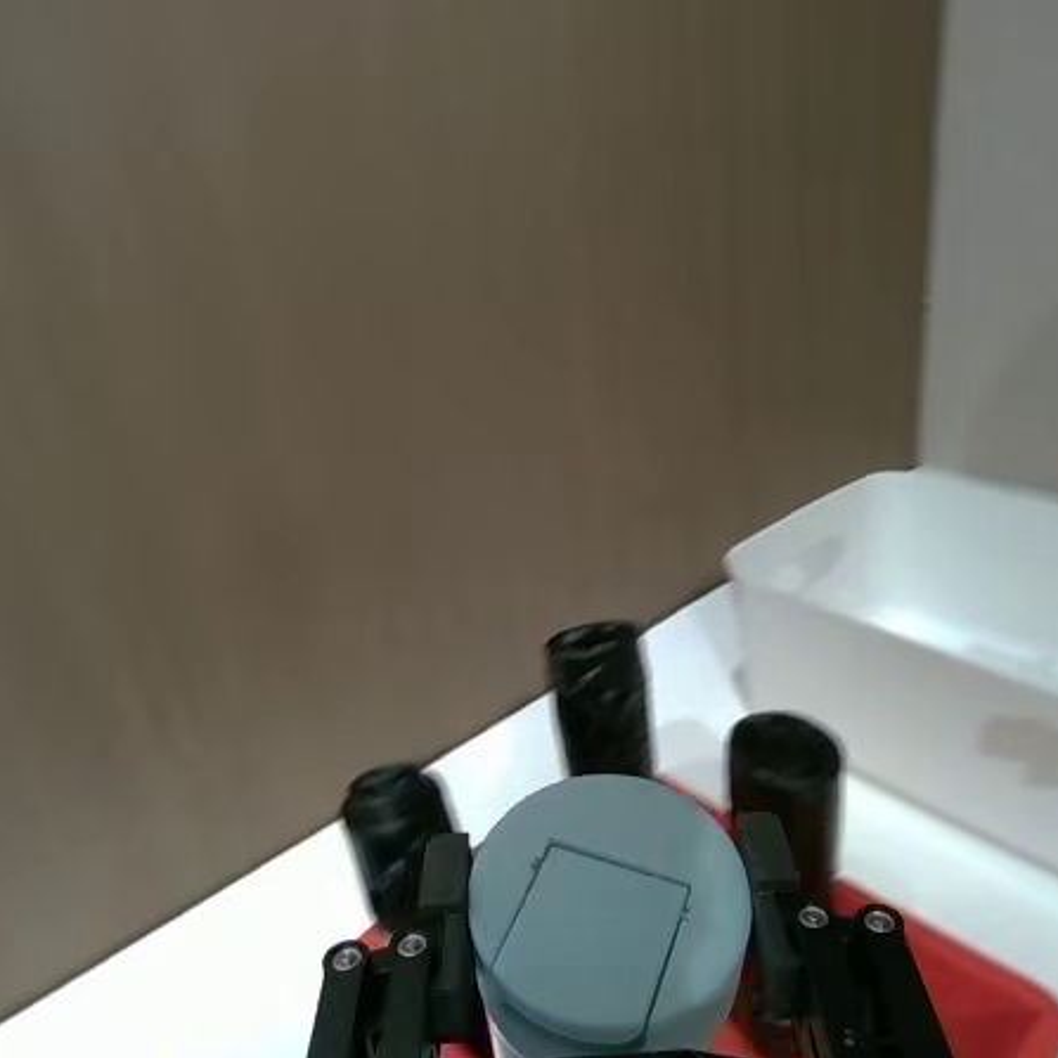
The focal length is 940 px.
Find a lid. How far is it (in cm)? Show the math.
Position in the image: (595, 919)
Edges: (472, 931), (749, 899)
Size in pixels = √((749 − 472)² + (931 − 899)²) = 279 px
Actual size ≈ 4.9 cm
Distance from the camera = focal length × actual size ÷ size in pixels = 940 × 4.9 ÷ 279 = 16.5 cm
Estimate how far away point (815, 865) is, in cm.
35.1
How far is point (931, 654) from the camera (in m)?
0.480
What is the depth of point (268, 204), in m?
0.462
